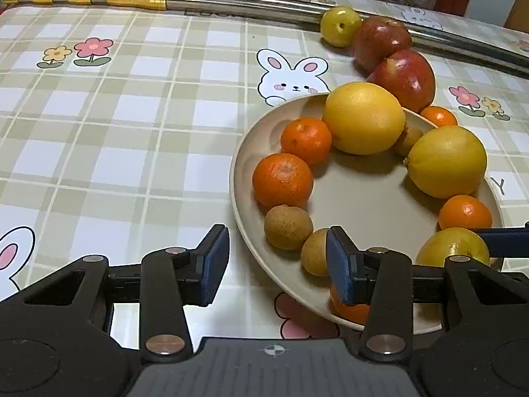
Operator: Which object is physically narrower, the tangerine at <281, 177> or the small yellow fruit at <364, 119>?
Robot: The tangerine
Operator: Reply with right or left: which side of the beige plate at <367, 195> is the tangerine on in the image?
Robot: Left
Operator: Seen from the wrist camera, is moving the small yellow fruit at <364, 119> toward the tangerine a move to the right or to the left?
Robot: Left
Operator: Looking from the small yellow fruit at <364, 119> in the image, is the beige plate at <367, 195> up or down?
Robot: Down
